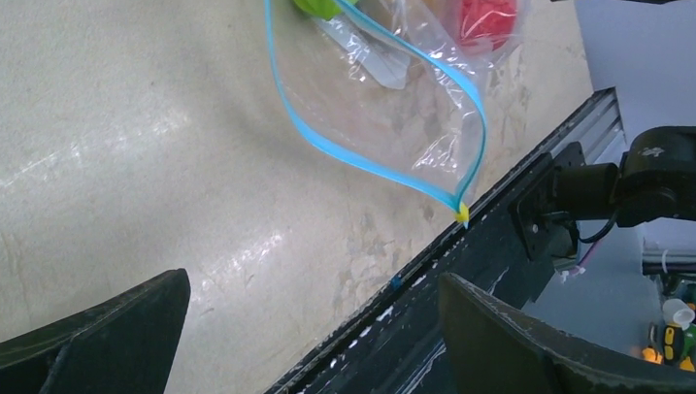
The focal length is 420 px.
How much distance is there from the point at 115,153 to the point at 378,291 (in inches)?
7.90

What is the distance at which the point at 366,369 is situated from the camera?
29.5 cm

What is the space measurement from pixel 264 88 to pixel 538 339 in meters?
0.218

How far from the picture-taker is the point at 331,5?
26.0cm

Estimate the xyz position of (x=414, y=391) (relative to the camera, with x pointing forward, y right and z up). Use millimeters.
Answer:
(322, 51, -151)

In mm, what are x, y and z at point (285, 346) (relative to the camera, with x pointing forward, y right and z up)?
(257, -39, -94)

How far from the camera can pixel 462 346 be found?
0.120m

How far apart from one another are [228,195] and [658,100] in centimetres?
70.1

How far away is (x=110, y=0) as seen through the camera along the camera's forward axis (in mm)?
204

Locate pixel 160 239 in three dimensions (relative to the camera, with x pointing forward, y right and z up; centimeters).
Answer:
(21.2, -9.7, -2.2)

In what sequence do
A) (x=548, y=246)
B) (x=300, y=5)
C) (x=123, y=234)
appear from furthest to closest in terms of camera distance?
(x=548, y=246), (x=300, y=5), (x=123, y=234)

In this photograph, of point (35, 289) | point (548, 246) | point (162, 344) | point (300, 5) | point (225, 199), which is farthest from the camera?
point (548, 246)

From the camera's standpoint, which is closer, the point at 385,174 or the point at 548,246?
the point at 385,174

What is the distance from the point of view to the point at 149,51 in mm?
214

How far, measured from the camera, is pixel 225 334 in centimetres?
23.2

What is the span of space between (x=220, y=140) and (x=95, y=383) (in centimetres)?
17.0

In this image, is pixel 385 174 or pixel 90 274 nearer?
pixel 90 274

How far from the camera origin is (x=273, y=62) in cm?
25.9

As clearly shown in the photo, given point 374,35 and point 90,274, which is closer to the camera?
point 90,274

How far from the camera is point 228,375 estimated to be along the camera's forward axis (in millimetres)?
231

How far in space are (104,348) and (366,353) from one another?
232 millimetres

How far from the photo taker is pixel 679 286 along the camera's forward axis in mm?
816

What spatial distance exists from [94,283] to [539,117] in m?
0.497
